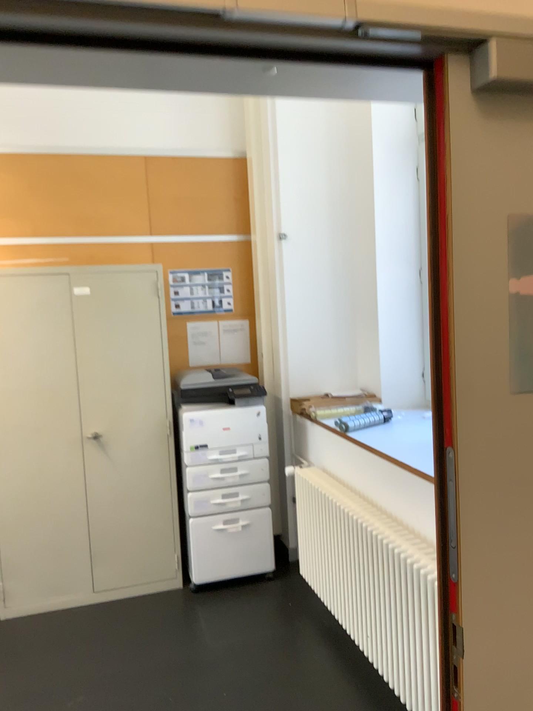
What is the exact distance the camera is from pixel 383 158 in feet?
11.8

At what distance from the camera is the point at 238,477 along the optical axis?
345cm

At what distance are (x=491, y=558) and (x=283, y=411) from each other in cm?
270

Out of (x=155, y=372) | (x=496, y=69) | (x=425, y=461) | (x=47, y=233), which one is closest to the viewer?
(x=496, y=69)

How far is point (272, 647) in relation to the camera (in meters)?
2.83

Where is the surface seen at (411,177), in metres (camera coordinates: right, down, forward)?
(0.86, -1.01, 3.54)

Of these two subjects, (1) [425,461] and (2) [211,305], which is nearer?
(1) [425,461]

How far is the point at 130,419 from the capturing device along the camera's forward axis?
133 inches

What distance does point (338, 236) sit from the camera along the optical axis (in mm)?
3773

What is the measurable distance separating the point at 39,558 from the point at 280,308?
200 cm

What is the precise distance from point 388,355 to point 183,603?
6.02ft

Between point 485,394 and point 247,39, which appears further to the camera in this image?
point 485,394

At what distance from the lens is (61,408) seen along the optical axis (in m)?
3.28

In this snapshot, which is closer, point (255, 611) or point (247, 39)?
point (247, 39)

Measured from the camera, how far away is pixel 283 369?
3.78 metres

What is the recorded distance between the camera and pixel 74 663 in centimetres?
279

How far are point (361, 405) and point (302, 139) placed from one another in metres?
1.67

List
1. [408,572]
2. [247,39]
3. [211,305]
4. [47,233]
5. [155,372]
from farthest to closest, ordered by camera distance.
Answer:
[211,305] > [47,233] > [155,372] > [408,572] > [247,39]

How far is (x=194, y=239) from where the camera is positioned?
3930mm

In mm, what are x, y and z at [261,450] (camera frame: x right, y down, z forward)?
(-25, 595, 3479)

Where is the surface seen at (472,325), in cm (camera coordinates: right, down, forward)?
(34, -4, 98)

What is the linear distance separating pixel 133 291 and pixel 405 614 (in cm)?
214

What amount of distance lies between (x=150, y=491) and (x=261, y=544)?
72 cm
